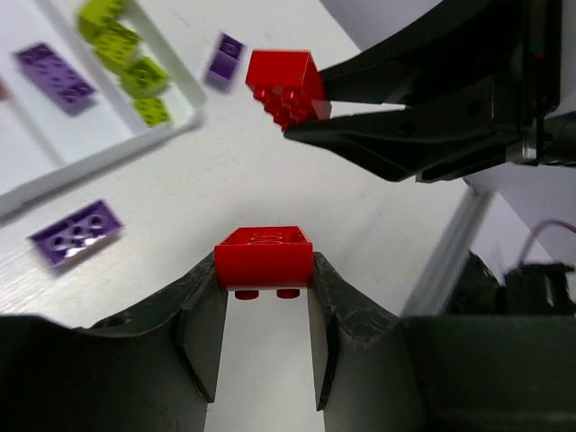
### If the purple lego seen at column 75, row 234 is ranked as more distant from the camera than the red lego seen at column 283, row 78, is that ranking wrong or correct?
correct

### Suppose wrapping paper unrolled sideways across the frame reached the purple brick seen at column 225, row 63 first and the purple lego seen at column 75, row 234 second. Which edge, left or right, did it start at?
right

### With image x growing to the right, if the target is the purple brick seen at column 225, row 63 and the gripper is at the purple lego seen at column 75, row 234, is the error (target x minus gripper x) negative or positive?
positive

